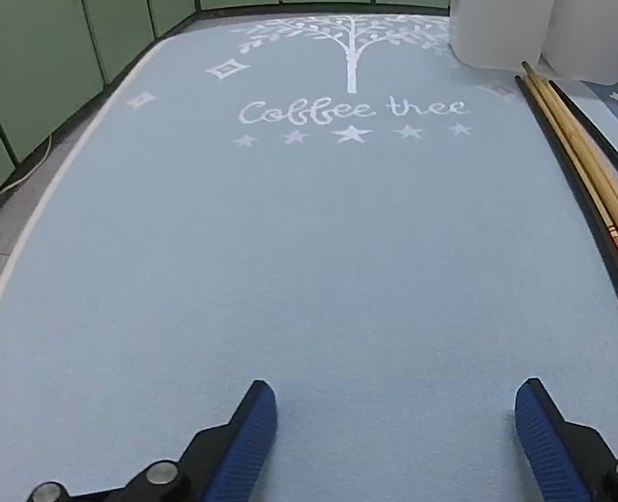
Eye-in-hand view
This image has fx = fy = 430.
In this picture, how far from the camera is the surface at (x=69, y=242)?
around 7 inches
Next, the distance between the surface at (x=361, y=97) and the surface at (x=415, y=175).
around 3 inches
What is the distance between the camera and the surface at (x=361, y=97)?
around 10 inches
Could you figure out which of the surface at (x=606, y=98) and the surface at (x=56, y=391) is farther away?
the surface at (x=606, y=98)
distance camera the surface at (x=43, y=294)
around 7 inches
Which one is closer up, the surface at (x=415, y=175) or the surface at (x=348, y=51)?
the surface at (x=415, y=175)
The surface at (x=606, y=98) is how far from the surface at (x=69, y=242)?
around 14 inches
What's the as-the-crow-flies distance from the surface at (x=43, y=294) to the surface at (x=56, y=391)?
around 2 inches
